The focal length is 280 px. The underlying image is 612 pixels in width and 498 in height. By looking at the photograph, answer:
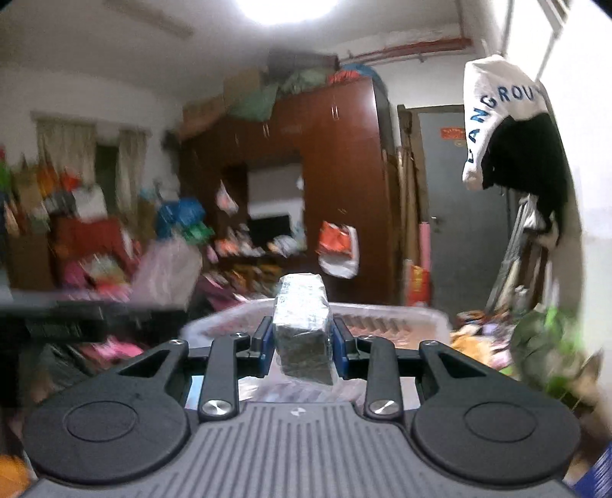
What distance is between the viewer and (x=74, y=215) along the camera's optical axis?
2266 mm

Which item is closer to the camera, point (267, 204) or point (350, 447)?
point (350, 447)

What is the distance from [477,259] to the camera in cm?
215.3

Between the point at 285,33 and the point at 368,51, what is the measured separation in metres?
0.932

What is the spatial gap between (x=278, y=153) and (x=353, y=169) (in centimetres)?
82.0

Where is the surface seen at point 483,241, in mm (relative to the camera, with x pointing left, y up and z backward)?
(-1563, 130, -2116)

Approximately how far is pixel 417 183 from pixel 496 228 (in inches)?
33.45

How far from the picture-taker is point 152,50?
7.737ft

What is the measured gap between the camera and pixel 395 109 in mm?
2553

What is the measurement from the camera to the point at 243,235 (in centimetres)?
329.2

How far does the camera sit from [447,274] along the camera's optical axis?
7.522 feet

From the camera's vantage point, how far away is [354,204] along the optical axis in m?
2.360

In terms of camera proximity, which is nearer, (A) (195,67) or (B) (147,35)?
(B) (147,35)

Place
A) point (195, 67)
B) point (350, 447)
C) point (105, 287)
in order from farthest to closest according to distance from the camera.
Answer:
point (195, 67), point (105, 287), point (350, 447)

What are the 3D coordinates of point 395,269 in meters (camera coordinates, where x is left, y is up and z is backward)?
(-0.787, -0.110, -2.354)

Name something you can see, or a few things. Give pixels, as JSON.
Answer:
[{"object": "dark green film-wrapped box", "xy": [302, 318]}]

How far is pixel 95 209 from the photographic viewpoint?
2.520 m

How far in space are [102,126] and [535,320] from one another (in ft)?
14.487
